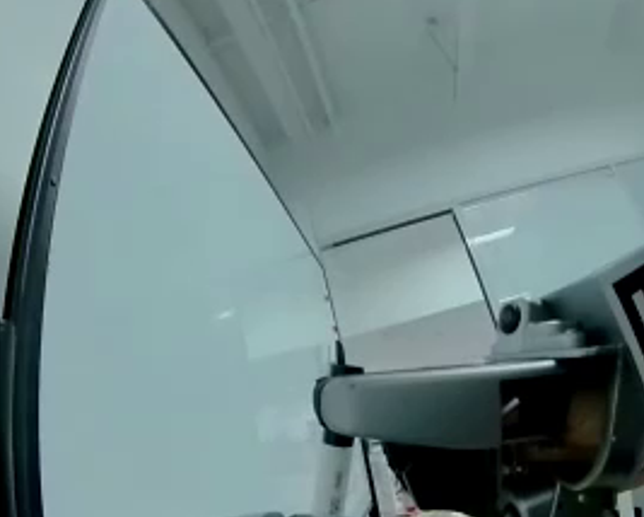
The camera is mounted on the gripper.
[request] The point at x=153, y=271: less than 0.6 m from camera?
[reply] Yes
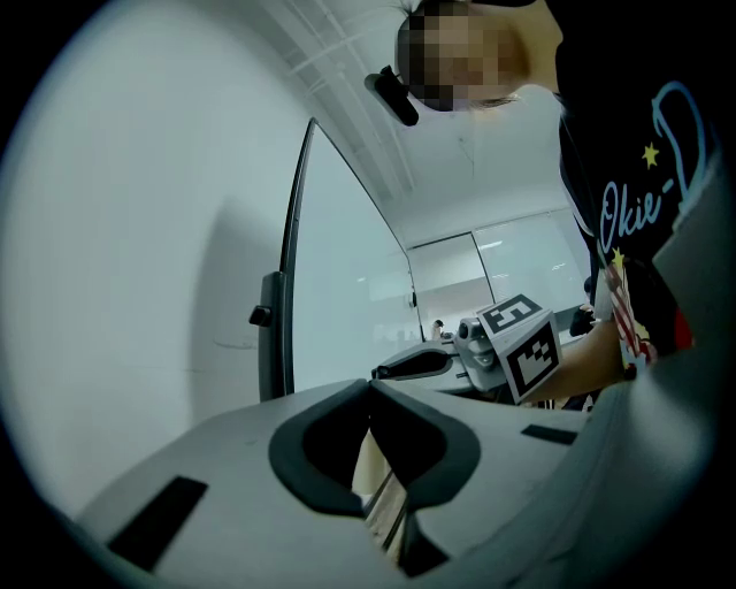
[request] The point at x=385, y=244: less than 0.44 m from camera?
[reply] No
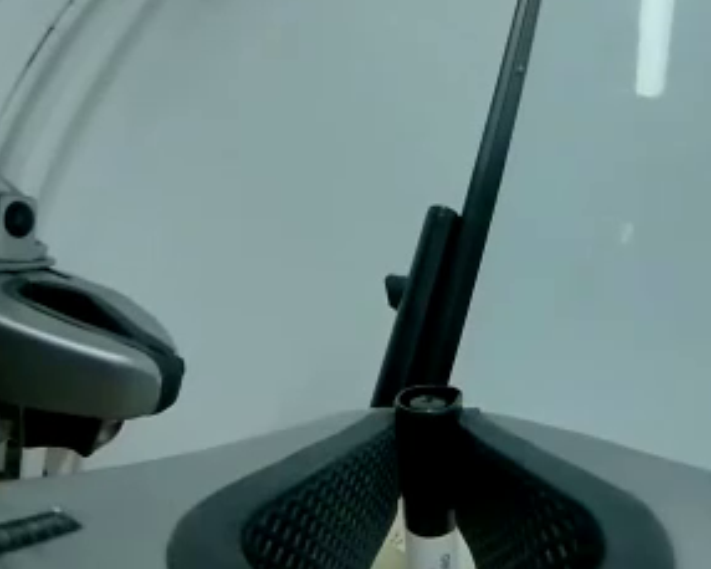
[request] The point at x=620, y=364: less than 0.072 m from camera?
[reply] No
